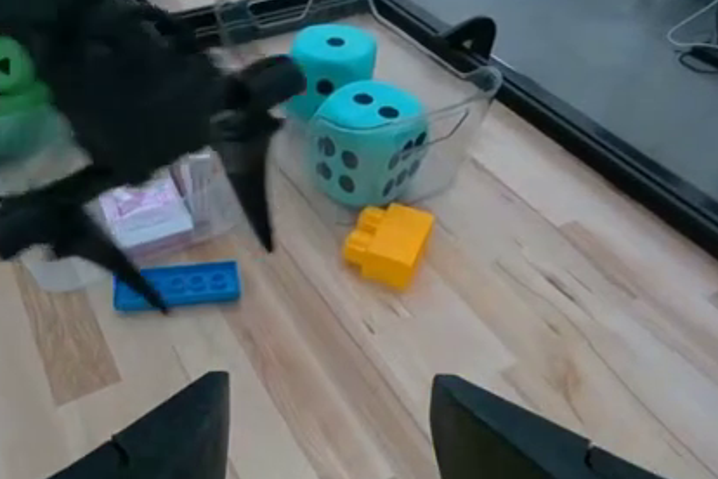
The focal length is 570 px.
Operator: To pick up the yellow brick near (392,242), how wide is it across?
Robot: approximately 6.4 cm
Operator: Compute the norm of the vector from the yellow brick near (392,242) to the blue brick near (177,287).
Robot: approximately 17.4 cm
